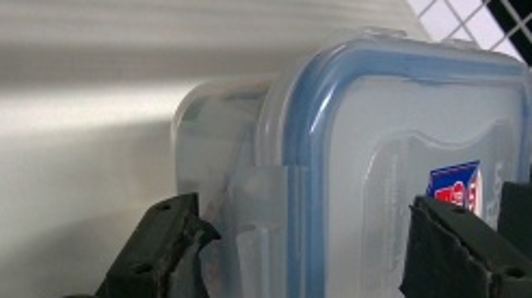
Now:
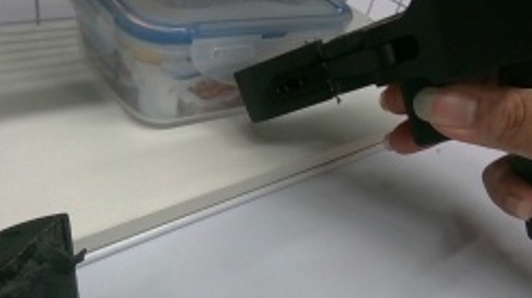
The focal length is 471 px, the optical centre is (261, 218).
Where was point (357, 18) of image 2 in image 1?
[408, 19]
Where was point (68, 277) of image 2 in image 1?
on the gripper
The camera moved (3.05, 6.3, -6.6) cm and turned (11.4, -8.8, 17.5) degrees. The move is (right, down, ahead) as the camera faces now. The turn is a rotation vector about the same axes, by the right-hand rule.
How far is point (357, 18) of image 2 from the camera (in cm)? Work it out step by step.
Same point in image 1: (408, 19)
Lens distortion: small
With the camera's turn undone = (408, 19) rotated by (-11.4, 8.8, -17.5) degrees = (424, 70)
Shift in x = 424 - 357 = 67 px
Pixels from centre = 424 - 261 = 163 px
Depth = (focal length * move right - pixels from centre * move ahead) / shift = (471 * 3.05 - 163 * (-6.6)) / 67 = (1436.55 - (-1075.8)) / 67 = 2512.35 / 67 = 37.5 cm
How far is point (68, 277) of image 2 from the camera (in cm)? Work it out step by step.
Same point in image 1: it moves with the camera, so can't triangulate
Depth by eye ≈ 8.0 cm
